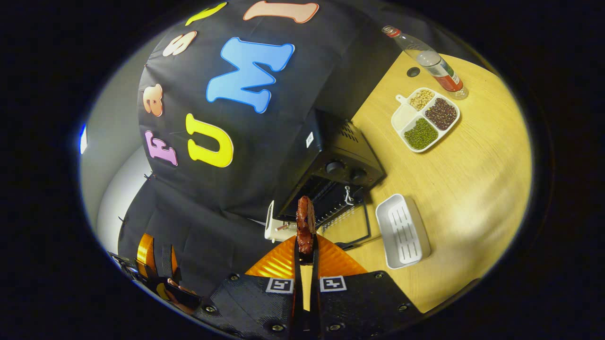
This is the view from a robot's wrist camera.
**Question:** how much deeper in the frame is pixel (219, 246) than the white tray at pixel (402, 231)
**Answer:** 34.1 in

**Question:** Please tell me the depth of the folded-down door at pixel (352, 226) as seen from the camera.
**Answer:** 15.0 in

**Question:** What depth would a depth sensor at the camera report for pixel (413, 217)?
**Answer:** 7.5 in

